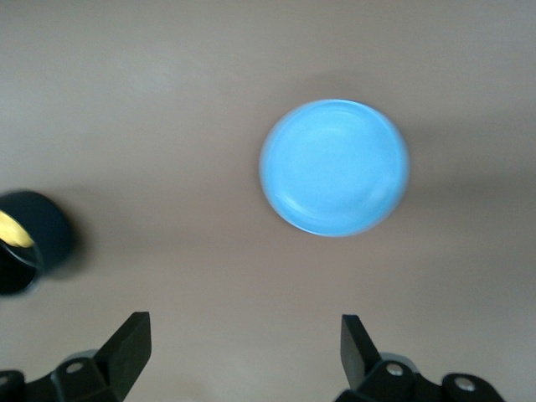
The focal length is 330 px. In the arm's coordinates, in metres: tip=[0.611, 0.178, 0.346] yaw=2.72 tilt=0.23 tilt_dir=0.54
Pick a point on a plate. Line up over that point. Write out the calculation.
Plate: at (333, 167)
Where the gripper would land: (290, 174)
Gap right in the picture ~ 0.063 m
Gap up in the picture ~ 0.012 m
Picture right, in the arm's axes = (cos(yaw), sin(yaw)) = (cos(2.72), sin(2.72)) = (-0.912, 0.409)
Picture up, in the arm's axes = (-sin(yaw), cos(yaw)) = (-0.409, -0.912)
Move = gap right * picture right + gap up * picture up = 0.063 * (-0.912, 0.409) + 0.012 * (-0.409, -0.912) = (-0.062, 0.015) m
Goal = tip + move = (0.611, 0.178) + (-0.062, 0.015) = (0.549, 0.193) m
Distance to move = sqrt((-0.062)**2 + 0.015**2) = 0.064 m
Lined up already (within 0.02 m)? 0.064 >= 0.02, so no
